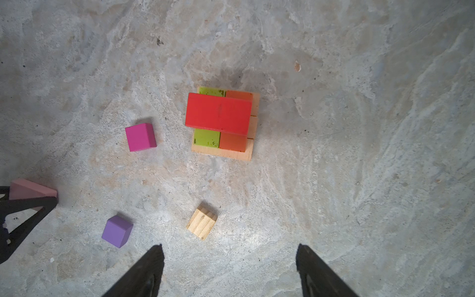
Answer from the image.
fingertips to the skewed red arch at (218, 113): left: 0.8 cm, up: 5.5 cm and forward: 9.0 cm
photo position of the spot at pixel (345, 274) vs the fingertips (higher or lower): lower
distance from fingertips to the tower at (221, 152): 12.2 cm
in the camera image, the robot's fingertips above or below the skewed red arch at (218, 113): below
